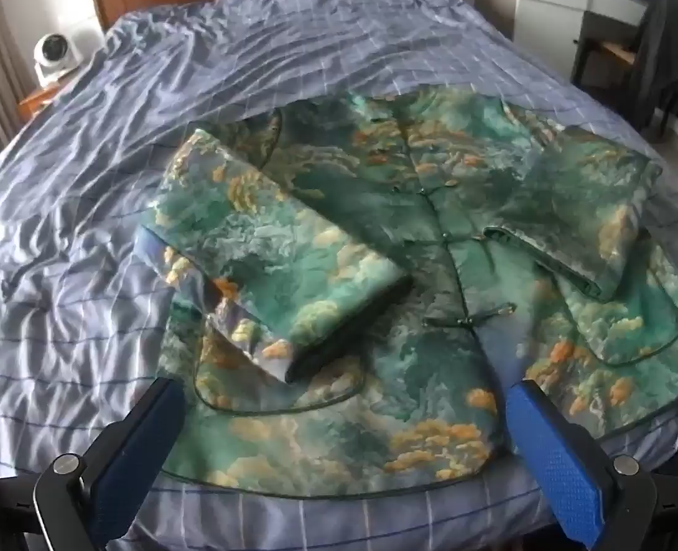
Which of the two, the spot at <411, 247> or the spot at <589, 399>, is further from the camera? spot at <411, 247>
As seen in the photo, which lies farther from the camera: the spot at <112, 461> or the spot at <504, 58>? spot at <504, 58>
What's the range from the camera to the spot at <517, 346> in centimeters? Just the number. 29.0
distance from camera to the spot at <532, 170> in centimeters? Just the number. 43.5
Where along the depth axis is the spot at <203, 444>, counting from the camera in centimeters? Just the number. 25.5
